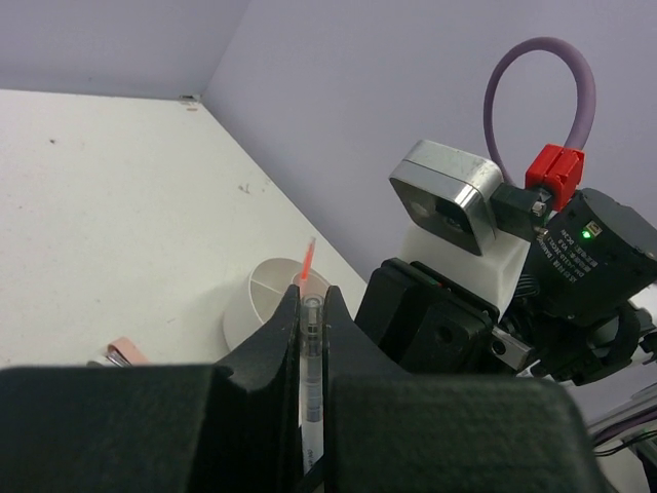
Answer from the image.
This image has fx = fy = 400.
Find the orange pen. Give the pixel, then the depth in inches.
(306, 262), 19.2 inches
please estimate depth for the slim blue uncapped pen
not visible
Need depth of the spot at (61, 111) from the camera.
about 23.8 inches
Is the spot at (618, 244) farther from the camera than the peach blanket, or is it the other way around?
no peach blanket visible
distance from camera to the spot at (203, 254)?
about 23.2 inches
